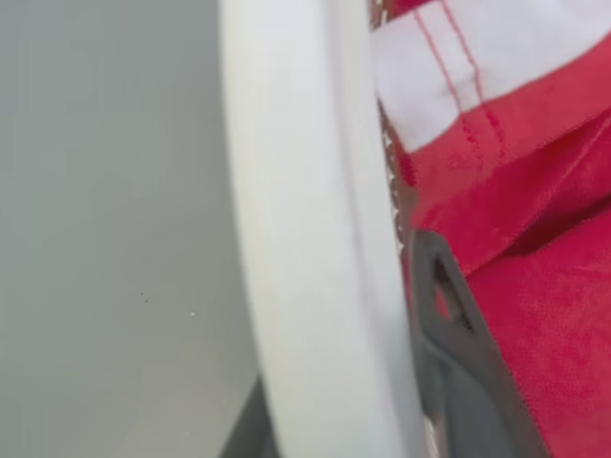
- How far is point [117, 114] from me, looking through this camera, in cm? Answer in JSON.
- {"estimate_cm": 21.2}
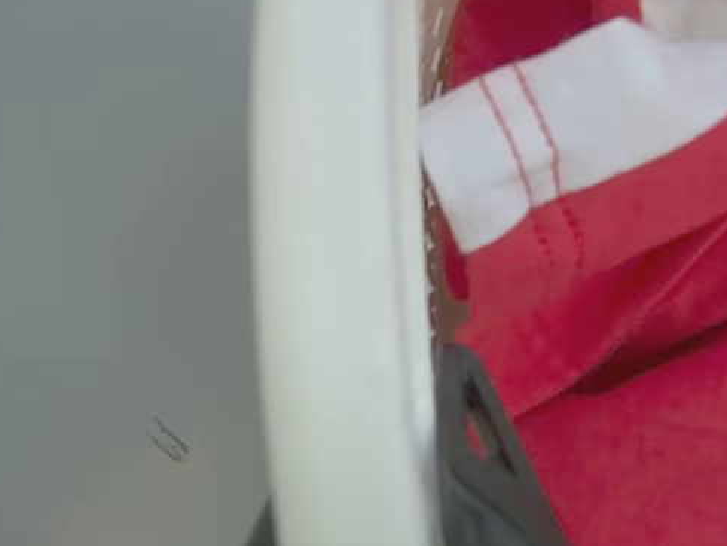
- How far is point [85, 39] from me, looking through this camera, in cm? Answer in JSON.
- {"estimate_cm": 21.7}
